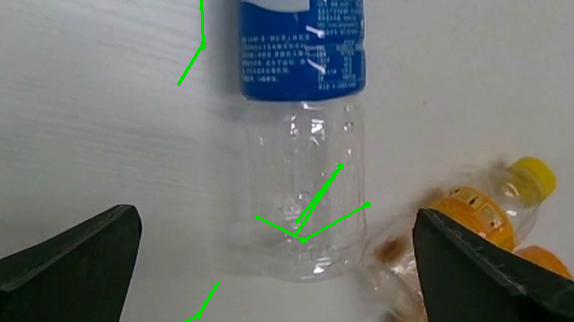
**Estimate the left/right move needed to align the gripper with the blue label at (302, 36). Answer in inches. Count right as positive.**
0.4

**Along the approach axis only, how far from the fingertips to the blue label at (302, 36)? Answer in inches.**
4.1

